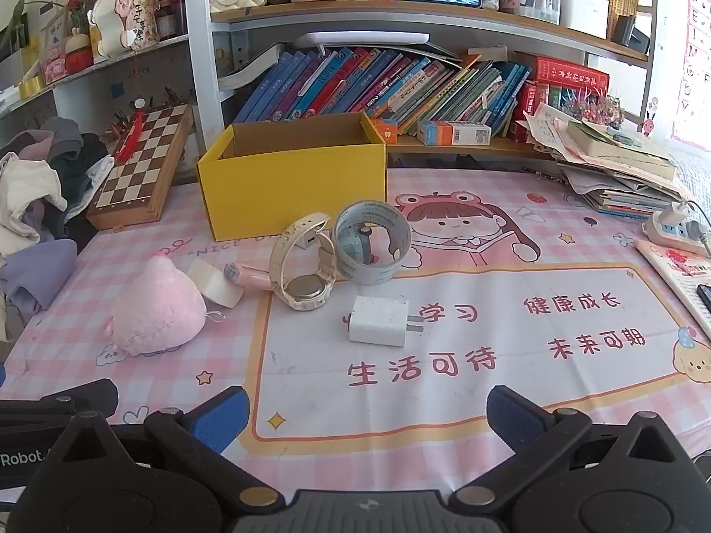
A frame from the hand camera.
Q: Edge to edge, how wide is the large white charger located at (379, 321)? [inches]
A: Something like 2 inches.
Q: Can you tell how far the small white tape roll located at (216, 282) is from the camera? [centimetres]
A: That's 34 centimetres.
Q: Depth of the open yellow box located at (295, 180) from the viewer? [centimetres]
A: Around 44 centimetres.
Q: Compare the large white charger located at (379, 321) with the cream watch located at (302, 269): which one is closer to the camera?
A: I'd say the large white charger.
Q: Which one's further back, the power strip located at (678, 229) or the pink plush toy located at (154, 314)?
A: The power strip is further away.
